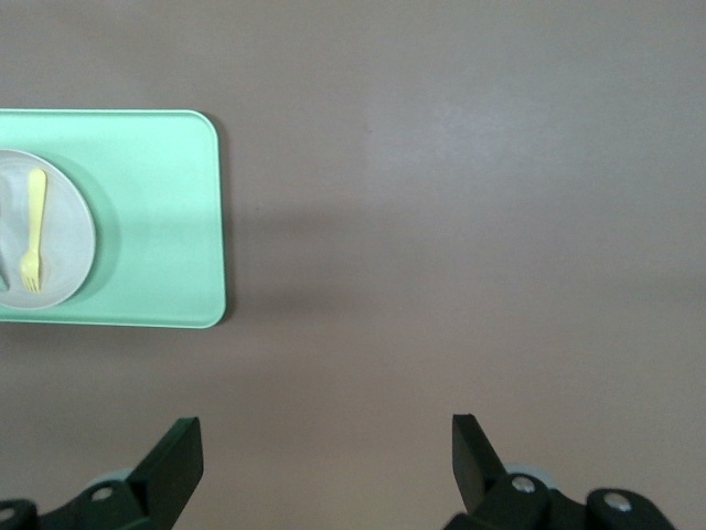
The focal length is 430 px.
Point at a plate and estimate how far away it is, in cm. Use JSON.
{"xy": [67, 251], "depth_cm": 53.9}
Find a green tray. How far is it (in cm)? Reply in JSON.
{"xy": [143, 166], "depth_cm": 51.3}
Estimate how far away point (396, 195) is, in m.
0.50
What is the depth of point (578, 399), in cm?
54.3
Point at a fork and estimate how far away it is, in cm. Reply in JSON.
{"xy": [30, 260], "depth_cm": 53.5}
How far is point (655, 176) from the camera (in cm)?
47.9
